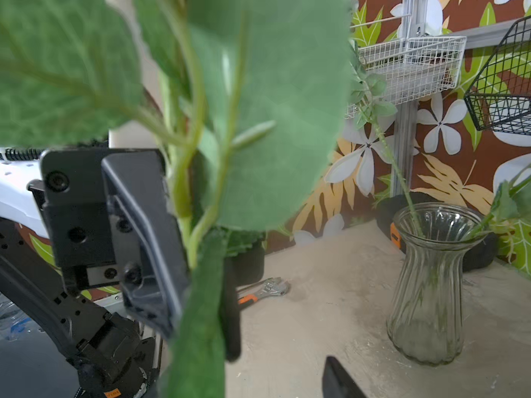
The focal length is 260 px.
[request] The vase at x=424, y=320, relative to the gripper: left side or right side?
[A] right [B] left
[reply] [A] right
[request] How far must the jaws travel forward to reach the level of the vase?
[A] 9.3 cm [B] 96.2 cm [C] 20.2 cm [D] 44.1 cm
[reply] [C] 20.2 cm
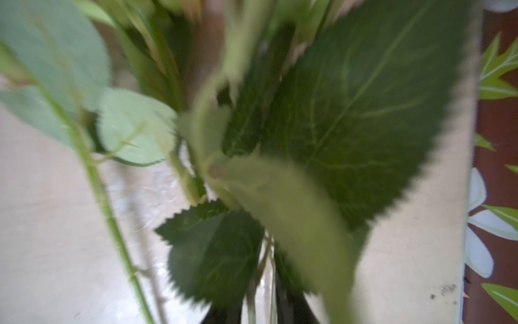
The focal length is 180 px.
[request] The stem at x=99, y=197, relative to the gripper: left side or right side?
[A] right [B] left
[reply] [B] left
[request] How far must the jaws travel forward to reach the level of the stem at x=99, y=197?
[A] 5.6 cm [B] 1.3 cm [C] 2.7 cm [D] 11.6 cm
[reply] [C] 2.7 cm
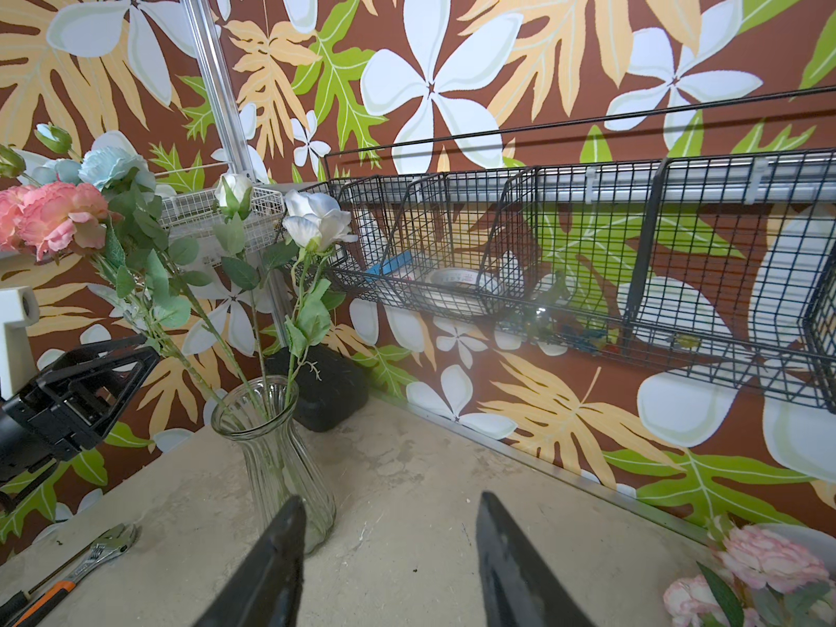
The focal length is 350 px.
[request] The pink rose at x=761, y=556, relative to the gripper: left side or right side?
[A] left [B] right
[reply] [B] right
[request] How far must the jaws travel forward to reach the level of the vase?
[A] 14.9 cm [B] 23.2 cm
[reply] [B] 23.2 cm
